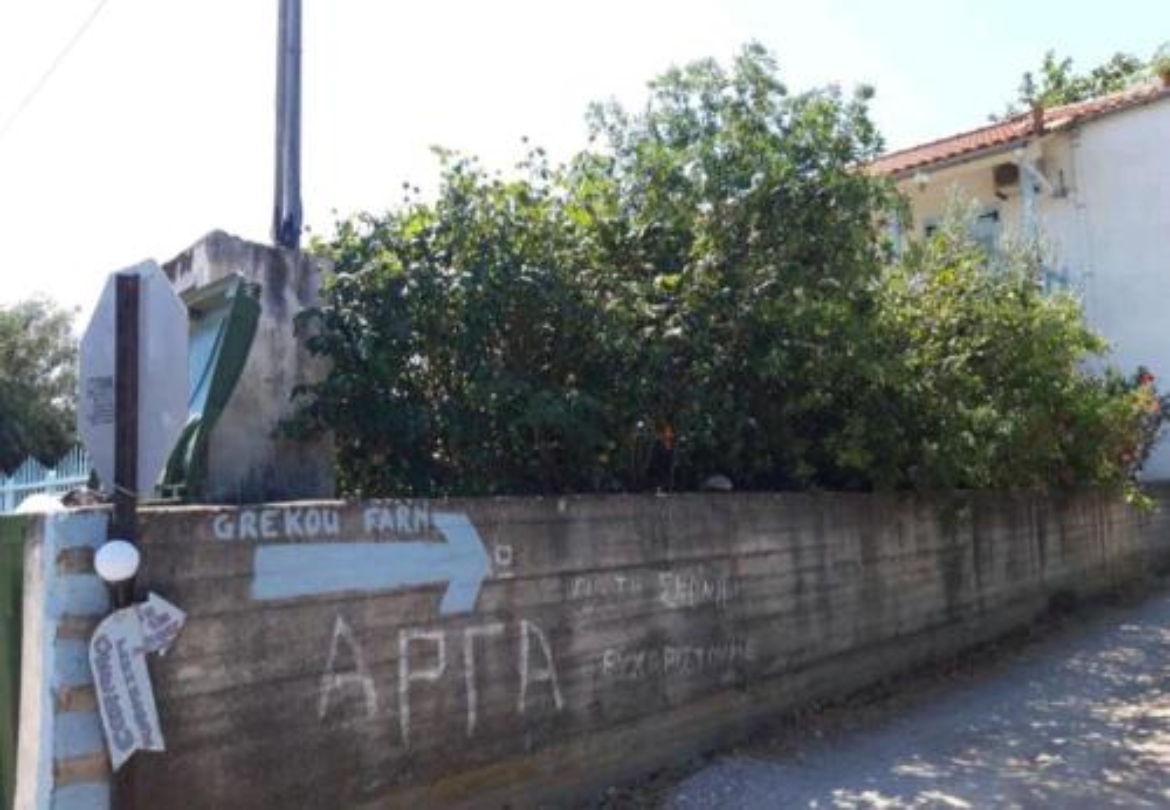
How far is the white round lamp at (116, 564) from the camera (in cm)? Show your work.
Edges: (93, 561), (140, 561)
Physical size: about 16.6 cm
Apparent size = 140 - 93 = 47 px
Focal length: about 1080 px
Distance from the camera = focal length * physical size / apparent size = 1080 * 16.6 / 47 = 381.4 cm
